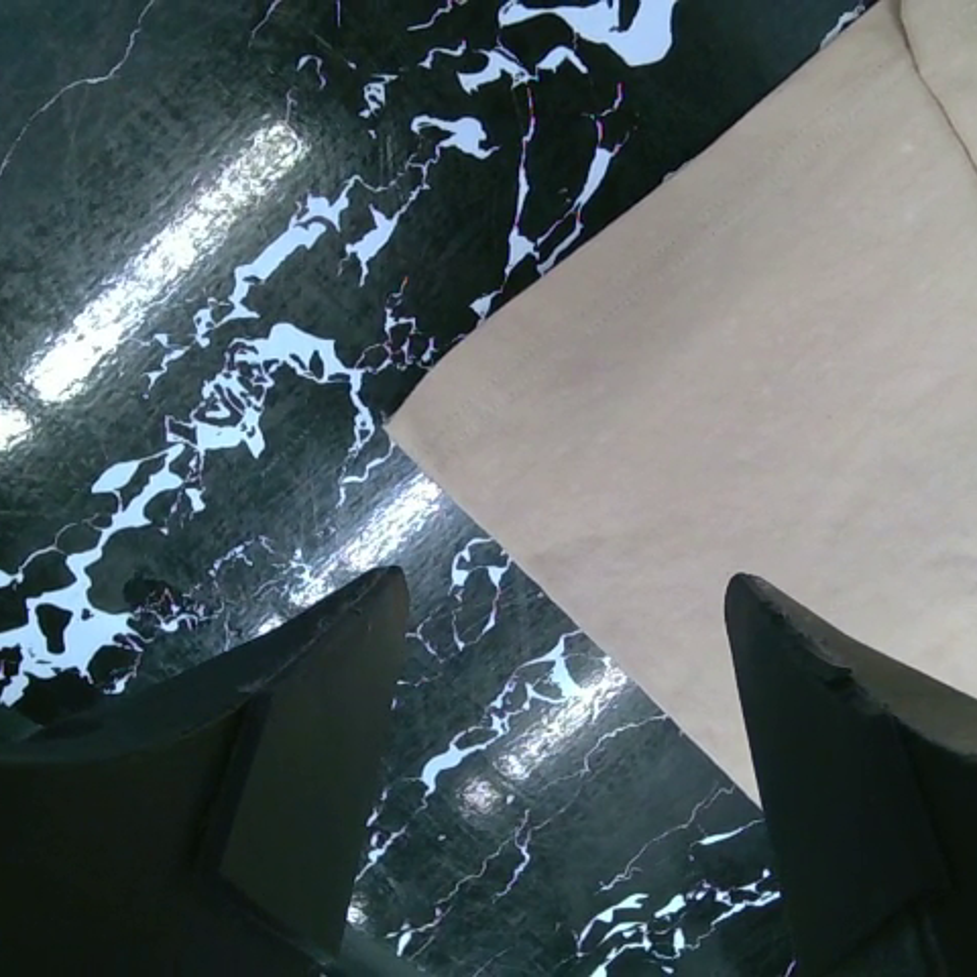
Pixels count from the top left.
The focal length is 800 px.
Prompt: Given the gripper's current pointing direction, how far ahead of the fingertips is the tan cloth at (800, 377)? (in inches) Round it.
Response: 5in

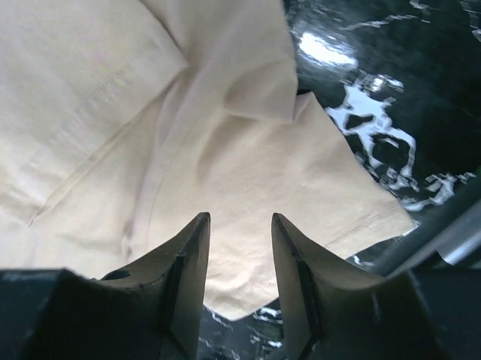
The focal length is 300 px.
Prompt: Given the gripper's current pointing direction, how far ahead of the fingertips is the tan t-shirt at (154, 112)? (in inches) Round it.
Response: 3in

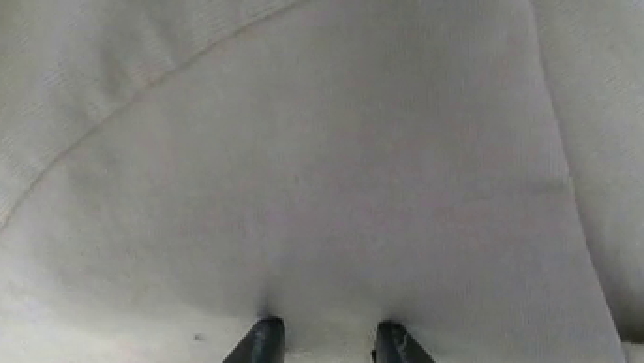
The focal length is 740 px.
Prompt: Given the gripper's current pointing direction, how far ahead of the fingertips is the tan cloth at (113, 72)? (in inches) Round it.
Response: 1in

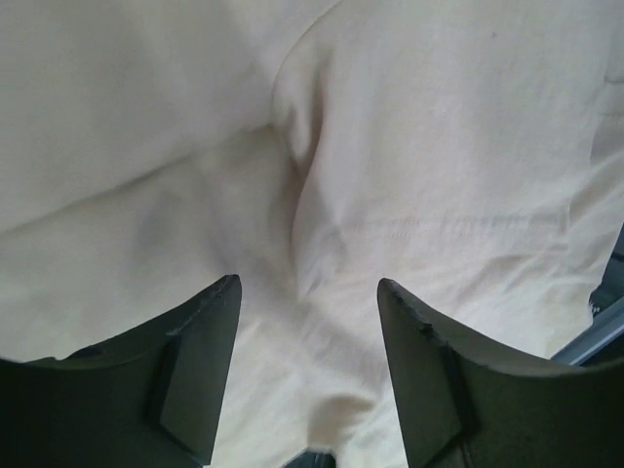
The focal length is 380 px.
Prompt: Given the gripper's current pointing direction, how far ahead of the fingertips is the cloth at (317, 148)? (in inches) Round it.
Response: 2in

